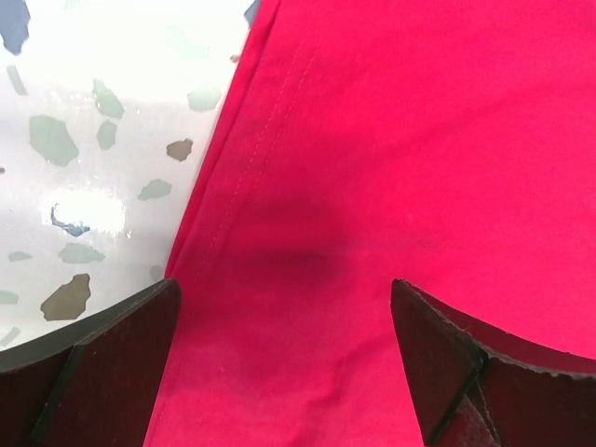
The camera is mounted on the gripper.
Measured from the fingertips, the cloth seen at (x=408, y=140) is 9.1 centimeters away.
